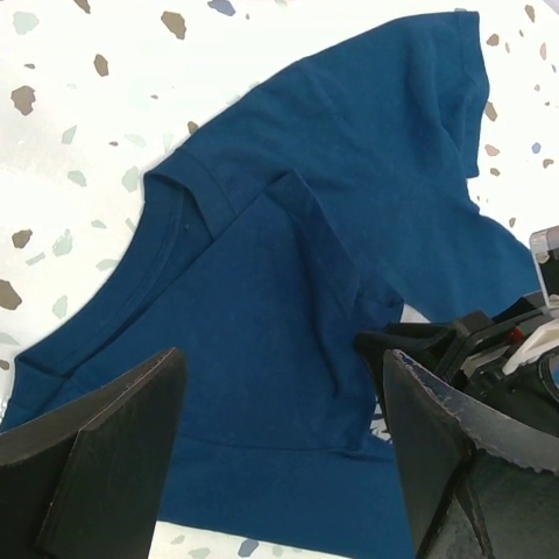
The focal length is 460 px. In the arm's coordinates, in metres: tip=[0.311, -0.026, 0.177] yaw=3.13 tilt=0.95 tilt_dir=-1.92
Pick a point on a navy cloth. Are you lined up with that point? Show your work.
Navy cloth: pixel (315, 210)
Going straight down, the gripper lands at: (184, 328)
Error right in the image: about 0.095 m
Error up in the image: about 0.087 m
Image right, in the arm's axes = (cos(yaw), sin(yaw)) = (cos(3.13), sin(3.13)) = (-1.000, 0.012)
Image up, in the arm's axes = (-sin(yaw), cos(yaw)) = (-0.012, -1.000)
Move = error right * image right + error up * image up = 0.095 * (-1.000, 0.012) + 0.087 * (-0.012, -1.000) = (-0.096, -0.086) m
New position = tip + move = (0.311, -0.026) + (-0.096, -0.086) = (0.215, -0.112) m
Length of the move = sqrt((-0.096)^2 + (-0.086)^2) = 0.129 m
Lined up (within 0.02 m)? 0.129 >= 0.02, so no
